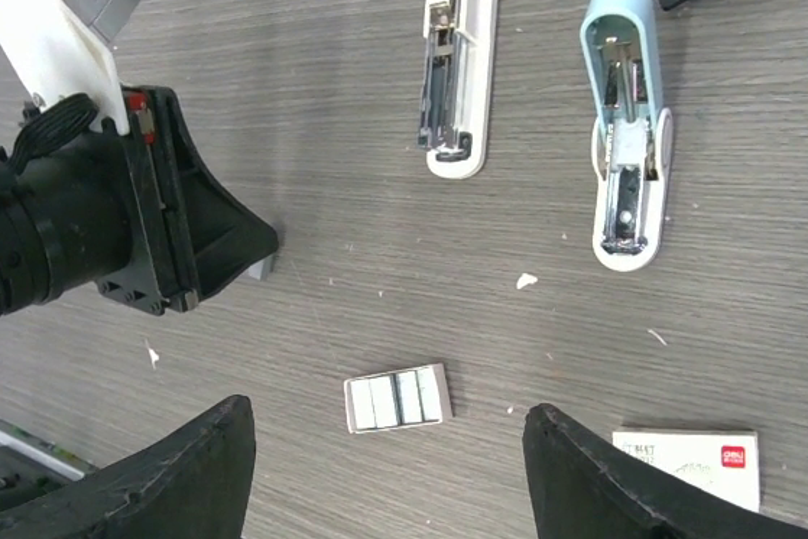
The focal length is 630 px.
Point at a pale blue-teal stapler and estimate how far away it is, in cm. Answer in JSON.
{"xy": [630, 135], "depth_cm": 25.1}
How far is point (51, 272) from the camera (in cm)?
24.2
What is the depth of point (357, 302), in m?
0.350
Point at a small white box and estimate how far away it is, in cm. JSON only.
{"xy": [401, 398], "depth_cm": 32.6}
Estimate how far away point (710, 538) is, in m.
0.068
